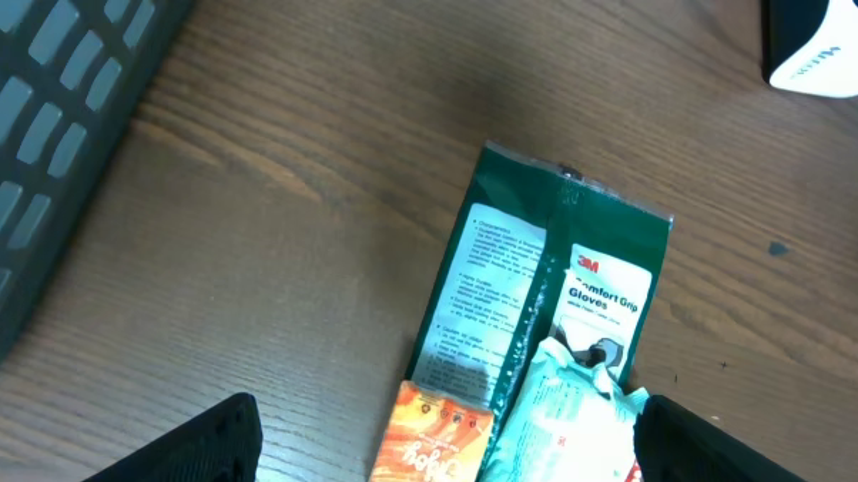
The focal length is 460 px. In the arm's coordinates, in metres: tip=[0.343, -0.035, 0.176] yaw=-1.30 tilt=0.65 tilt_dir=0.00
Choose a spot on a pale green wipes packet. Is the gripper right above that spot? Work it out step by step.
Pale green wipes packet: at (560, 464)
Where the gripper would land: (382, 364)
Error right in the picture ~ 0.093 m
Error up in the picture ~ -0.051 m
Picture right, in the arm's axes = (cos(yaw), sin(yaw)) = (cos(-1.30), sin(-1.30)) = (0.267, -0.964)
Picture up, in the arm's axes = (-sin(yaw), cos(yaw)) = (0.964, 0.267)
Move = error right * picture right + error up * picture up = 0.093 * (0.267, -0.964) + (-0.051) * (0.964, 0.267) = (-0.024, -0.103) m
Goal = tip + move = (0.343, -0.035) + (-0.024, -0.103) = (0.319, -0.138) m
Length of the move = sqrt((-0.024)**2 + (-0.103)**2) = 0.106 m
Lined up (within 0.02 m)? 0.106 >= 0.02, so no
